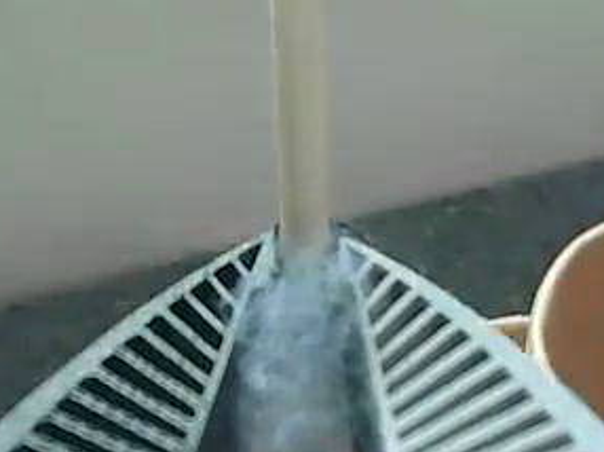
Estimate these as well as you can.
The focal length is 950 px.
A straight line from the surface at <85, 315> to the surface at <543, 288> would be 0.30 metres long.
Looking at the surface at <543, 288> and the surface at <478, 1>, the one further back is the surface at <478, 1>.
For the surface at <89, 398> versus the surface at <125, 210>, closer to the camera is the surface at <89, 398>.
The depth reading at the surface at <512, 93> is 0.46 metres.
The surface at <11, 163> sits 0.39 metres from the camera.
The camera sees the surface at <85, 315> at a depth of 0.43 metres.
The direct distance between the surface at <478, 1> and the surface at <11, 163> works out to 0.21 metres.
